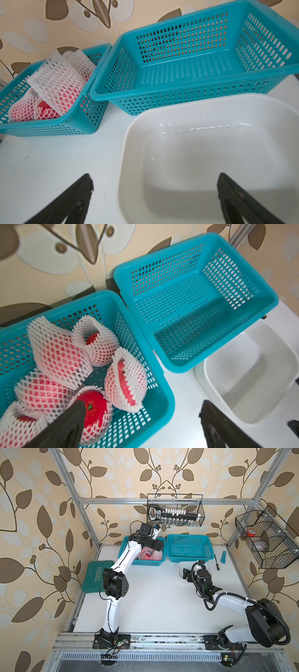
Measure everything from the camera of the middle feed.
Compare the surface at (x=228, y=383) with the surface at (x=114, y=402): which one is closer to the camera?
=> surface at (x=114, y=402)
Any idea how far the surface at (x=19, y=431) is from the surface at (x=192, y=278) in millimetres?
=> 554
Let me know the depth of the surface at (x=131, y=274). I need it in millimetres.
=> 310
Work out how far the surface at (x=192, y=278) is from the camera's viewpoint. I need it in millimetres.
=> 454
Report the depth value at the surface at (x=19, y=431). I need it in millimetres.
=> 180
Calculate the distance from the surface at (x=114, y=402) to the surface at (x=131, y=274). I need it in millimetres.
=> 271
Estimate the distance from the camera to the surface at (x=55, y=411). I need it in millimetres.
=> 216
